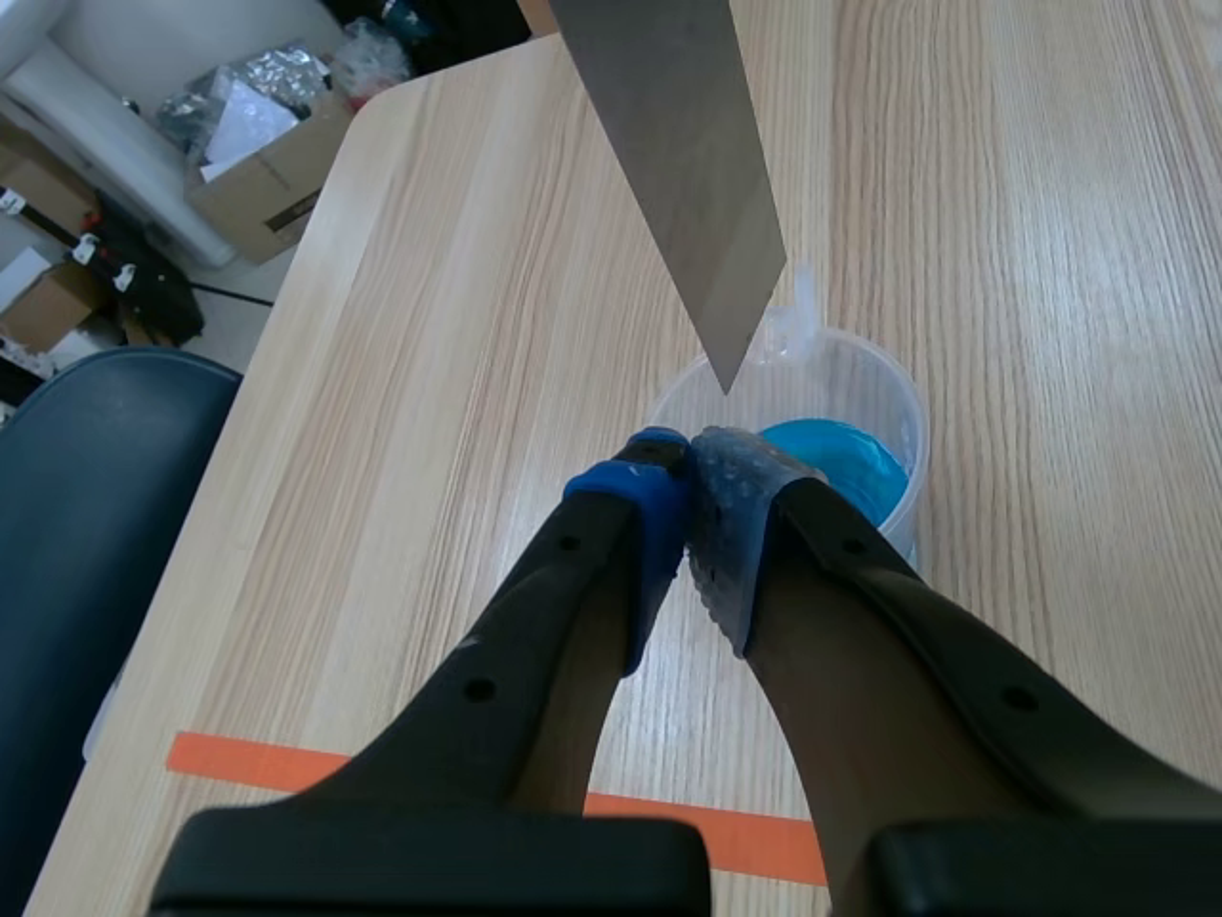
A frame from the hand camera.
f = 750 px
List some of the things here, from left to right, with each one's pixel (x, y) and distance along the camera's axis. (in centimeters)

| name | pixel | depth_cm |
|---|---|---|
| cardboard box | [63, 297] | 177.9 |
| dark blue chair | [102, 467] | 48.9 |
| cardboard box | [262, 205] | 191.7 |
| clear plastic bag | [289, 77] | 194.1 |
| clear plastic bag | [371, 62] | 190.0 |
| clear plastic cup | [795, 369] | 26.6 |

